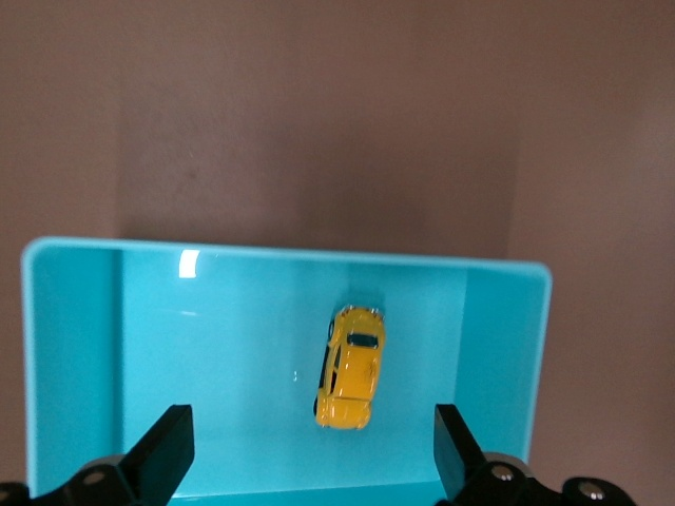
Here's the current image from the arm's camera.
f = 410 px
- Where along the depth axis is the spot at (190, 329), counting from the camera? Reply in plain English.
- I'd estimate 0.331 metres.
- Guess how far the spot at (515, 173) is from the lens. Reply in plain English.
- It's about 0.370 metres away.
- Tell me how far into the scene the bin at (74, 359) sits, measured from the camera. Reply in plain English.
- The depth is 0.266 metres.
- For this image, determine the depth of the spot at (232, 473). Reply in plain English.
- Somewhere near 0.354 metres.
- What is the distance between the camera and the spot at (650, 90)? Reply in plain English.
- Maybe 0.384 metres.
